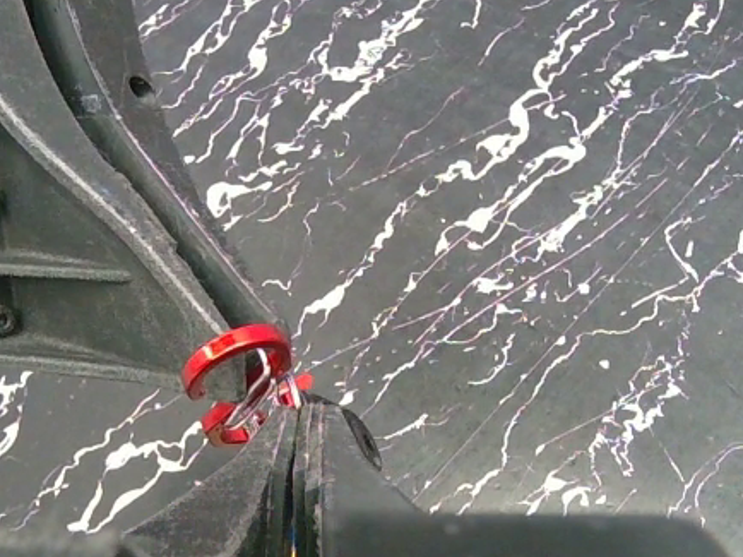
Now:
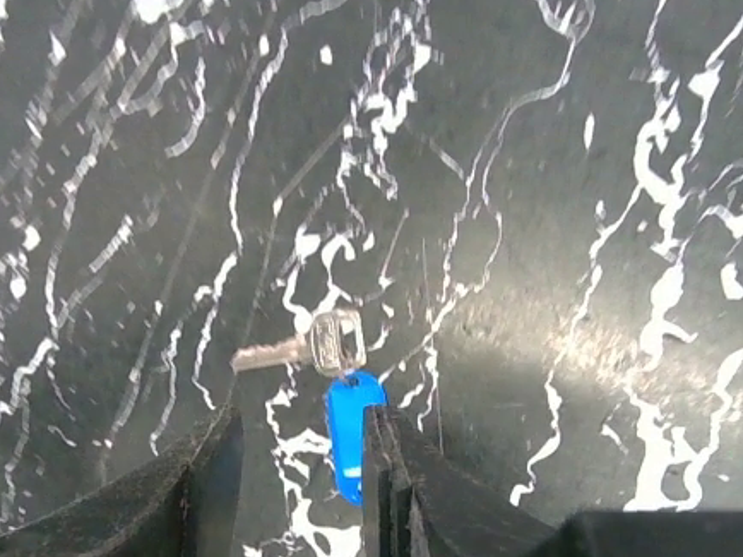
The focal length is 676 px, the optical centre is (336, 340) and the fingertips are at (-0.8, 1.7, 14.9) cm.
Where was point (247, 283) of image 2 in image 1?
[500, 493]
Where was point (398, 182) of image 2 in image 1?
[633, 466]
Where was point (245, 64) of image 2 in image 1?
[544, 347]
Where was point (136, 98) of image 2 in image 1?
[457, 335]
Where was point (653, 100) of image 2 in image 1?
out of view
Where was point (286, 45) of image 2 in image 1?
[577, 346]
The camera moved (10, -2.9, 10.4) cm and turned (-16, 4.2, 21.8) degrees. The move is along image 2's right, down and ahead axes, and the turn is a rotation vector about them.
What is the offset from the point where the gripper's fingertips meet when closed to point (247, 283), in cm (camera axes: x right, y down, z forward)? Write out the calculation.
Same point in image 1: (500, 493)
Lens distortion: small
Corrected for the turn = (500, 493) rotated by (16, -4.2, -21.8) degrees = (456, 245)
Parallax in x = 456 − 247 = 209 px
Pixels from centre = 456 − 336 = 120 px
Depth = (focal length × move right − pixels from centre × move ahead) / parallax = (676 × 10 − 120 × 10.4) / 209 = (6760 − 1248) / 209 = 5512 / 209 = 26.4 cm
Right of the camera = (x − centre x) × depth / focal length = (247 − 336) × 26.4 / 676 = -3.5 cm
Down from the camera = (y − centre y) × depth / focal length = (283 − 340) × 26.4 / 676 = -2.2 cm
From the fingertips = (right, down, depth) − fingertips = (-3.5, -2.2, 26.4) − (-0.8, 1.7, 14.9) = (-2.7, -3.9, 11.5) cm
Between the fingers? no
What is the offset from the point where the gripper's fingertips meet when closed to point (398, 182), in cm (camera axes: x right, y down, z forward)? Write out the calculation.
Same point in image 1: (633, 466)
Lens distortion: small
Corrected for the turn = (633, 466) rotated by (16, -4.2, -21.8) degrees = (568, 171)
Parallax in x = 568 − 398 = 170 px
Pixels from centre = 568 − 336 = 232 px
Depth = (focal length × move right − pixels from centre × move ahead) / parallax = (676 × 10 − 232 × 10.4) / 170 = (6760 − 2412.8) / 170 = 4347.2 / 170 = 25.6 cm
Right of the camera = (x − centre x) × depth / focal length = (398 − 336) × 25.6 / 676 = 2.3 cm
Down from the camera = (y − centre y) × depth / focal length = (182 − 340) × 25.6 / 676 = -6.0 cm
From the fingertips = (right, down, depth) − fingertips = (2.3, -6.0, 25.6) − (-0.8, 1.7, 14.9) = (3.1, -7.7, 10.7) cm
Between the fingers? no
